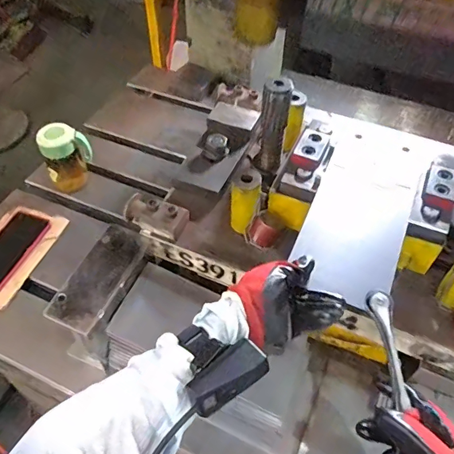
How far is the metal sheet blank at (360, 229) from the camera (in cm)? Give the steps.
Endpoints: (386, 168), (333, 293)
Physical size ≈ 17.0 cm
Apparent size = sqrt((386 - 333)^2 + (293 - 168)^2) = 136 px
Focal length ≈ 440 px
Depth = focal length * physical size / apparent size = 440 * 17.0 / 136 = 55.0 cm
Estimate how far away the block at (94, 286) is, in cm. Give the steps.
Endpoints: (136, 233), (63, 326)
Physical size ≈ 16.4 cm
Apparent size = sqrt((136 - 63)^2 + (326 - 233)^2) = 118 px
Depth = focal length * physical size / apparent size = 440 * 16.4 / 118 = 61.2 cm
